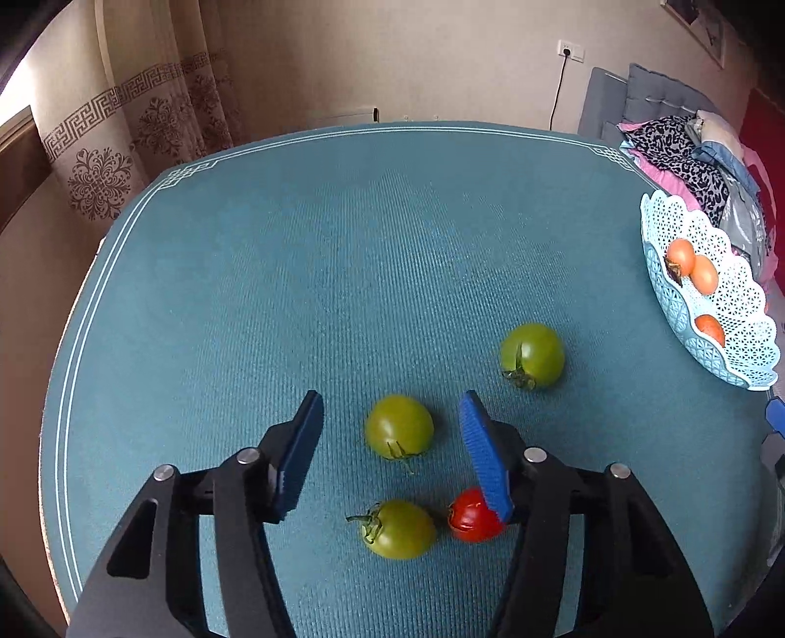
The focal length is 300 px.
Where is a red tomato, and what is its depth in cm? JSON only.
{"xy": [472, 523], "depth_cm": 10.0}
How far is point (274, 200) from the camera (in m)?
0.24
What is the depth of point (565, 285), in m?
0.19
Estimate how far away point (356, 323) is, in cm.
17.3
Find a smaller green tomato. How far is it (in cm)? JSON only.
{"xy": [399, 426], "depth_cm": 12.0}
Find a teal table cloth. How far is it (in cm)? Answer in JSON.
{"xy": [361, 264], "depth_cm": 19.8}
